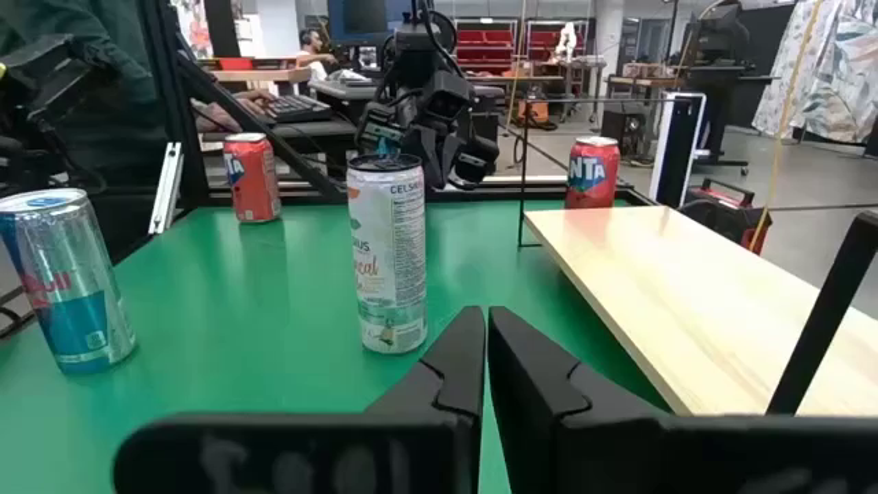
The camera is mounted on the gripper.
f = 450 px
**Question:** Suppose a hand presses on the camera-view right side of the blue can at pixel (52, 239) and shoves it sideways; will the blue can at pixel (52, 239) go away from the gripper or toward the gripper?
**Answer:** away from the gripper

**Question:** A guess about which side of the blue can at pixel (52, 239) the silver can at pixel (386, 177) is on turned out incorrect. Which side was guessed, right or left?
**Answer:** left

